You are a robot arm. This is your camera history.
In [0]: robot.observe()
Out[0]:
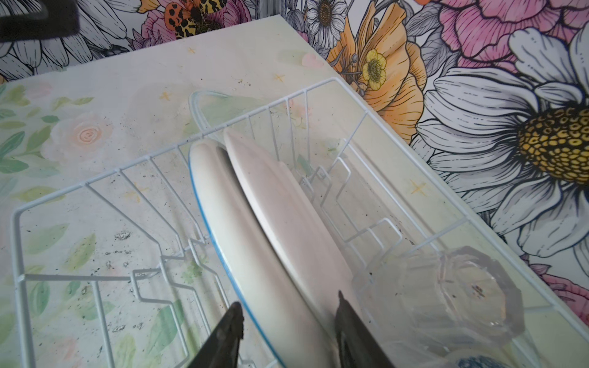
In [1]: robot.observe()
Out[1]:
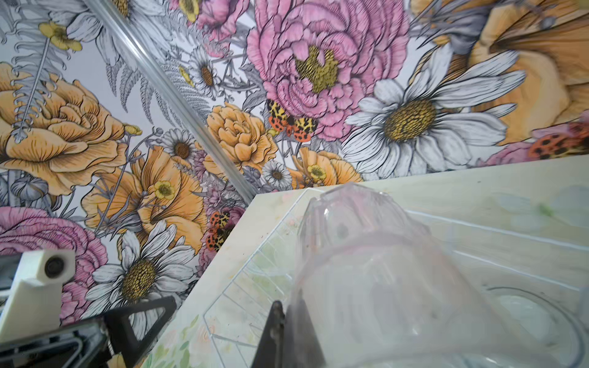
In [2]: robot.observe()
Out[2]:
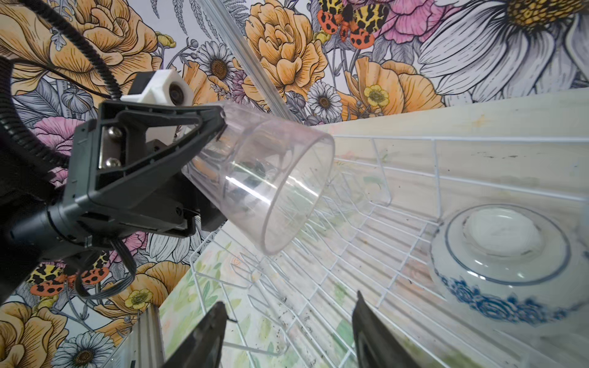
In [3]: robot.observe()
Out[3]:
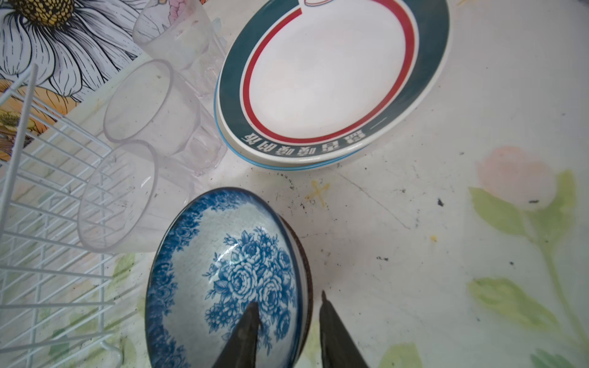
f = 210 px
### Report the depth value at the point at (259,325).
13.5 centimeters

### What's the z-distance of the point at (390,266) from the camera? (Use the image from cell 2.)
26.6 centimeters

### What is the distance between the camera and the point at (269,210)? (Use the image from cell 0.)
10.0 centimeters

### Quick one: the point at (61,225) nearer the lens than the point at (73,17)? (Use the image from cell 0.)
no

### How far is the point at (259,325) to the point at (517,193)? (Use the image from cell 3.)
19.5 centimeters

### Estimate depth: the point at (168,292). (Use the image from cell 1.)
65.1 centimeters

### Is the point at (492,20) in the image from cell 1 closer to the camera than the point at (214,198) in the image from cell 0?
no

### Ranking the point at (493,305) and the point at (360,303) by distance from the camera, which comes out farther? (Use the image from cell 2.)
the point at (493,305)

